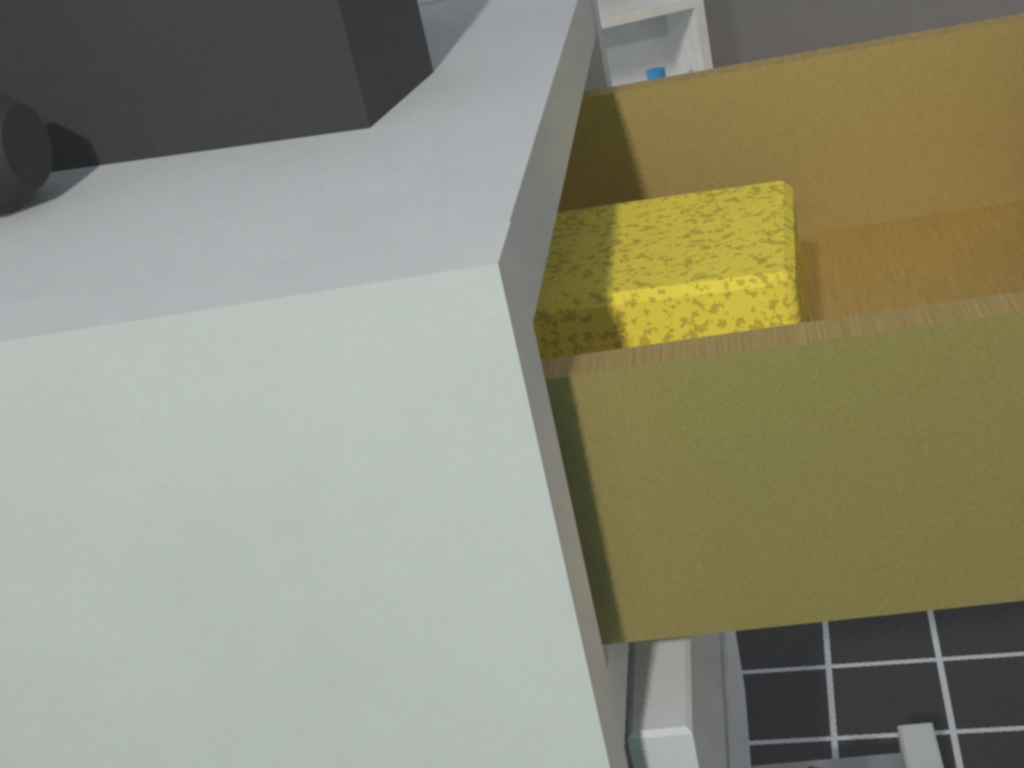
Estimate the distance from the camera to pixel [128, 250]. Use cm.
23.4 centimetres.
Work out how far pixel [154, 644] is from the camera's viewpoint. Use cm.
22.4 centimetres.
Can you tell how far pixel [158, 754] is from the camera in cm?
23.4 centimetres.
How much distance separates the camera from pixel [29, 346] in cm?
20.2 centimetres.
How far is pixel [720, 157] from me, looking through this camera in cm?
39.6 centimetres.
please estimate depth for pixel [358, 497]
Use cm.
20.8 centimetres.
